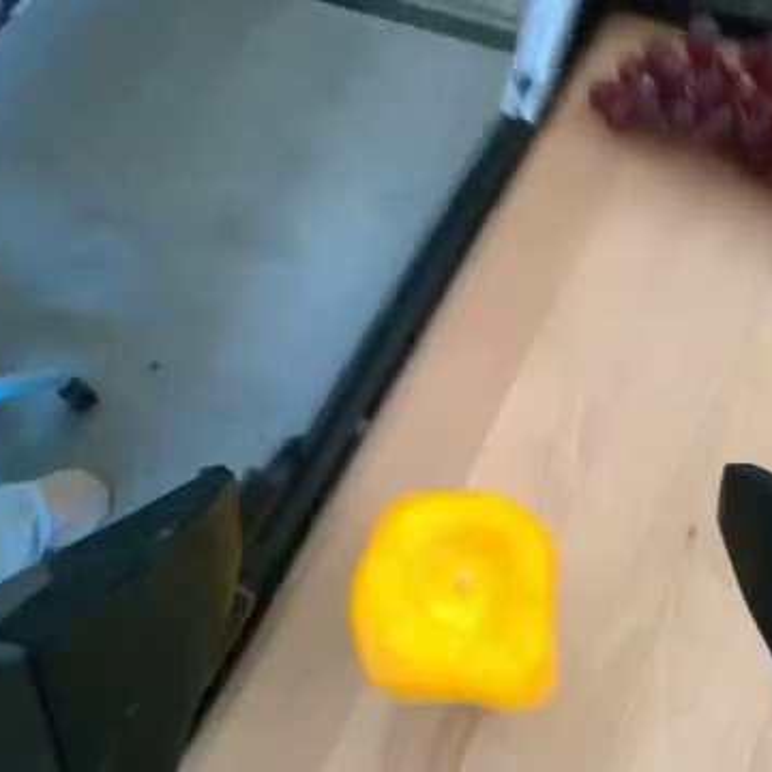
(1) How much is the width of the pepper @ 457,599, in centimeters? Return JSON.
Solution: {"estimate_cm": 6.6}
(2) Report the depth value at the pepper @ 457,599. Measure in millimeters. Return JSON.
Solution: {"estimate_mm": 216}
